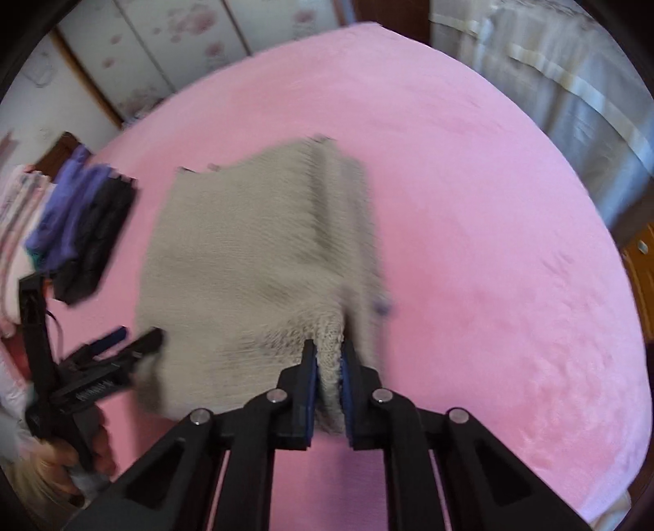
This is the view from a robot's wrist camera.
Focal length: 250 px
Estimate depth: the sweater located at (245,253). 20.5 cm.
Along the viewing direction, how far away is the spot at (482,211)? 20.8 cm.
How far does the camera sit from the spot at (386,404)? 7.1 cm.
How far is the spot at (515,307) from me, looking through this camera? 16.9 cm.
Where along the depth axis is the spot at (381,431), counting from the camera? 6.4 cm.
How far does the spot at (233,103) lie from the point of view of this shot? 49.8 cm.
